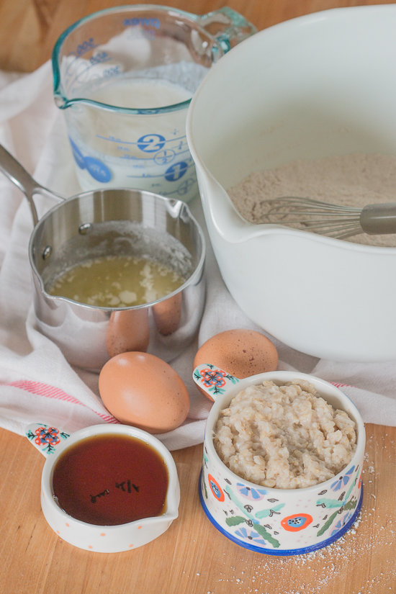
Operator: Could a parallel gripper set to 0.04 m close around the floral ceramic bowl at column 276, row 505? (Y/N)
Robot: N.
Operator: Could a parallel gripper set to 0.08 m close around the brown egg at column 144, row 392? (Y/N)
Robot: Y.
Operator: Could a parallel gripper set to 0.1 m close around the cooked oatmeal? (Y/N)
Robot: Y.
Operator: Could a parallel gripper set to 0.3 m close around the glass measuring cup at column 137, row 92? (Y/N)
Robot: Y.
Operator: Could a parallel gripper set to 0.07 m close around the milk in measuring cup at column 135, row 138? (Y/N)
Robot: N.
